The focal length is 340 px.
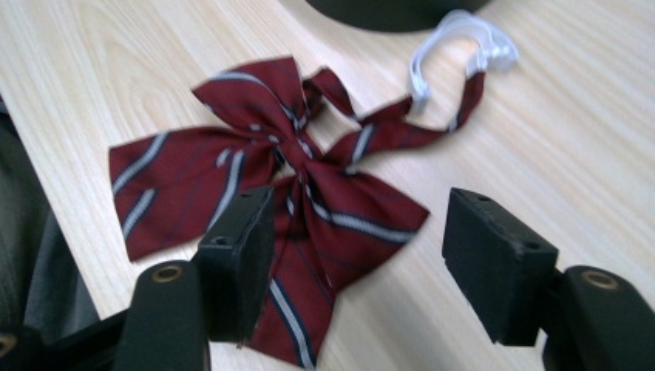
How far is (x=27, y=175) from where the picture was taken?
272 mm

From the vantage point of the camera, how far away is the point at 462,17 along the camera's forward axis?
7.53 inches

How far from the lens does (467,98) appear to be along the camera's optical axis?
0.581ft

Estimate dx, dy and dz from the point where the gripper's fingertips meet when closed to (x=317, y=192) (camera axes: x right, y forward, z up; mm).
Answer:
(-13, 46, 3)

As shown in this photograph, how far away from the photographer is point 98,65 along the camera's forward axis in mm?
208

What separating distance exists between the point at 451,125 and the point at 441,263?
0.070 metres

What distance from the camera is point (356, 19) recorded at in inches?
7.86

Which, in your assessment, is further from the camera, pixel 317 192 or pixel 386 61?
pixel 386 61

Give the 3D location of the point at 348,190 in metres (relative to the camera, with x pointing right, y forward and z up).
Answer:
(0.010, 0.156, -0.003)

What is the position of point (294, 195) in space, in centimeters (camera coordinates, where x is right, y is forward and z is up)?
(-1.5, 15.7, -0.5)

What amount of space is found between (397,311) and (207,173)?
4.47 inches

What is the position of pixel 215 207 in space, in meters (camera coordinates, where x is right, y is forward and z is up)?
(-0.056, 0.167, -0.011)

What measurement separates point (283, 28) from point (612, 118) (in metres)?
0.189

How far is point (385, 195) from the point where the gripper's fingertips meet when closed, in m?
0.053

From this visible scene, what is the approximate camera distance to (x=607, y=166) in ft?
0.540

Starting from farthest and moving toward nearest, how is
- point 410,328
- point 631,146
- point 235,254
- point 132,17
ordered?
1. point 132,17
2. point 631,146
3. point 410,328
4. point 235,254

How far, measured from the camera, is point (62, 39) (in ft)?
0.715

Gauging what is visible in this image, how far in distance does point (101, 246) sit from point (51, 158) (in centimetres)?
6.5

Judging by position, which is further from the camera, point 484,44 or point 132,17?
point 132,17

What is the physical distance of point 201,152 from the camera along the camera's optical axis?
177 mm

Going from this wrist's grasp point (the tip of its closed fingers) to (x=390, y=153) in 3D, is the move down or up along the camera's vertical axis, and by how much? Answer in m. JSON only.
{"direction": "up", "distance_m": 0.023}

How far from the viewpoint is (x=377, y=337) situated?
0.479 ft

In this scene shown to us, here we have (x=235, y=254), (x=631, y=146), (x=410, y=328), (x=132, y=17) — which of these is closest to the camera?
(x=235, y=254)

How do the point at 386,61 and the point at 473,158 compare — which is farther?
the point at 386,61

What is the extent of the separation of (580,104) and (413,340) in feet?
0.494

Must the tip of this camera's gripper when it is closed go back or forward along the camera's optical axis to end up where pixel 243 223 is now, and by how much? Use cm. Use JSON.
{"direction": "back", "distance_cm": 3.5}

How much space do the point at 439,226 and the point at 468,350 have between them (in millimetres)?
54
